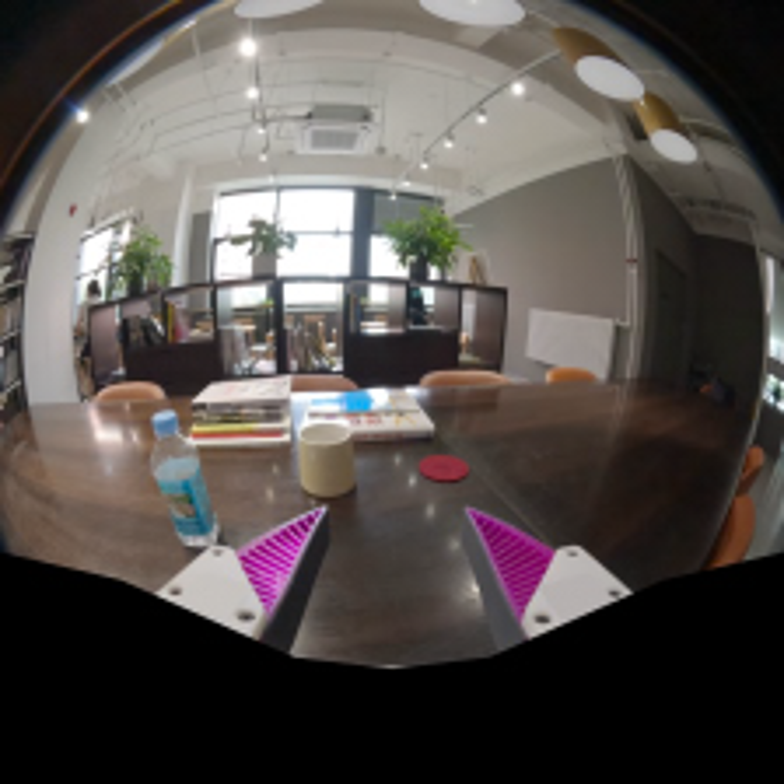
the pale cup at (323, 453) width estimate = 3.0 inches
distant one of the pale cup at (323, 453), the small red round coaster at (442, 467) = The small red round coaster
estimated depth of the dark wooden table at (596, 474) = 18.9 inches
